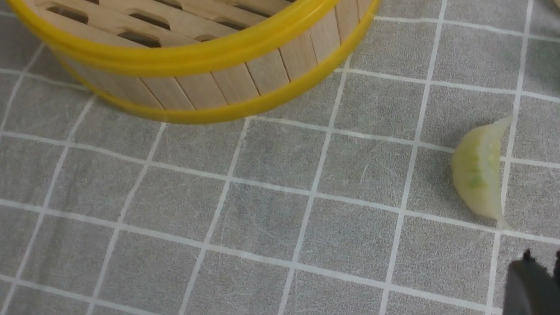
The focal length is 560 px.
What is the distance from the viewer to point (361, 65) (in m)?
0.332

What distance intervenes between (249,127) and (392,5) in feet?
0.383

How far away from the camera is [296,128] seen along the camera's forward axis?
1.060ft

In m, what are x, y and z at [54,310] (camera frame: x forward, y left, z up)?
(0.307, 0.119, -0.081)

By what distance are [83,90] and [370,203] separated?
19.4 centimetres

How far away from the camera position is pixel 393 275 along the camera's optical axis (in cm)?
27.8

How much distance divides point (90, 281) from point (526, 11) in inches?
11.45

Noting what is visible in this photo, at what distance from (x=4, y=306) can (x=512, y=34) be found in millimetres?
321

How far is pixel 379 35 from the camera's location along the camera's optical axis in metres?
0.338

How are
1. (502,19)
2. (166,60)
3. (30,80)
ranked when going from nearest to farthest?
(166,60) → (502,19) → (30,80)

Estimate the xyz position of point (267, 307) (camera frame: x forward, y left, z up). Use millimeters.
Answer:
(284, 6, -76)

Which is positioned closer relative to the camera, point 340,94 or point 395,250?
point 395,250

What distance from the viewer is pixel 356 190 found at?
30.1cm

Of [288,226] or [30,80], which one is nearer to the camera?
[288,226]

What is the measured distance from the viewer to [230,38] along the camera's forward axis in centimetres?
27.5

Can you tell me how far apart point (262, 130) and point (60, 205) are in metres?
0.122

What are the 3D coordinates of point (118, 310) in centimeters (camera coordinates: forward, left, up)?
(29.9, 8.4, -8.0)

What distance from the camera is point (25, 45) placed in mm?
385

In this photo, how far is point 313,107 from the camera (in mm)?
326

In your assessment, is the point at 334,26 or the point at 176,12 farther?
the point at 176,12

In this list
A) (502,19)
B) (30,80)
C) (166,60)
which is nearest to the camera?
(166,60)

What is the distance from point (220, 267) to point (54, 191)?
0.368ft

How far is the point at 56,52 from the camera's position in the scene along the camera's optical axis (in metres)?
0.309
